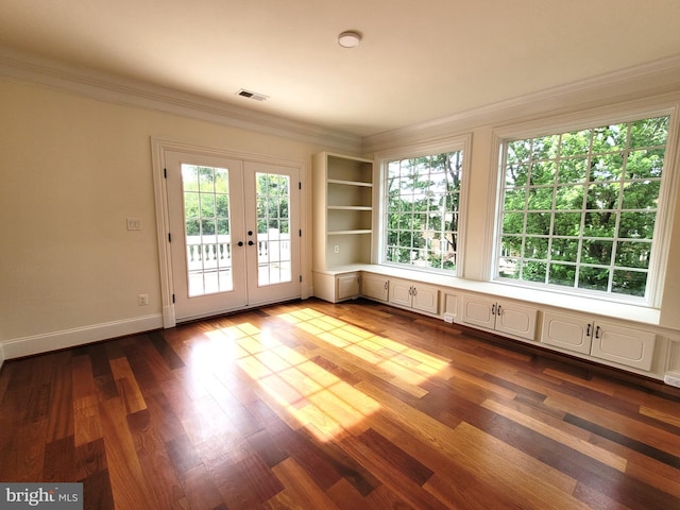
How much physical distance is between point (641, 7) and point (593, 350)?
2.59 meters

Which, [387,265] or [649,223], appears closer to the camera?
[649,223]

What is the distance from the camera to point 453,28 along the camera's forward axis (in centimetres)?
215

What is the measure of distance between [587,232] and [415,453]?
9.65 feet

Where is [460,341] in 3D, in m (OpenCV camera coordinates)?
(1.30, 0.93, 3.29)

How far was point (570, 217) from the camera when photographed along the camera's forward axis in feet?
10.8

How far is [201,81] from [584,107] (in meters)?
3.84

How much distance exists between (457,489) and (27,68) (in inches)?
174

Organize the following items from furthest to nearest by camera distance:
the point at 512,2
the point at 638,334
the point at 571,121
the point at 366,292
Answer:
the point at 366,292 → the point at 571,121 → the point at 638,334 → the point at 512,2

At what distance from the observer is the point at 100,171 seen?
3031mm

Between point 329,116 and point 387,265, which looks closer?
point 329,116

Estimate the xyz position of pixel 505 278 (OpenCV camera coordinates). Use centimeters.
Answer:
(206, 30, 381)

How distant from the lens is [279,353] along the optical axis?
296cm

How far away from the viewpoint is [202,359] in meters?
2.82

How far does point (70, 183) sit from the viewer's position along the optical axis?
114 inches

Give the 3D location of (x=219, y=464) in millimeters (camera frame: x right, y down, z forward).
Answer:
(-643, 1119, 1629)

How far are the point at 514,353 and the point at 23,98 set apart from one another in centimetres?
506

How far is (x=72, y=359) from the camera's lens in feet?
9.16

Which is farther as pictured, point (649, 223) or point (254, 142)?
point (254, 142)

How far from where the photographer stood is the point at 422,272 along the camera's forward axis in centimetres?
458

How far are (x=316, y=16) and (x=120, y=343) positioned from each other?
3453 millimetres

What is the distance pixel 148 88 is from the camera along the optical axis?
3.17 metres

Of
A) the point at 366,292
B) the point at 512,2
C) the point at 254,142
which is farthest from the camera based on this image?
the point at 366,292
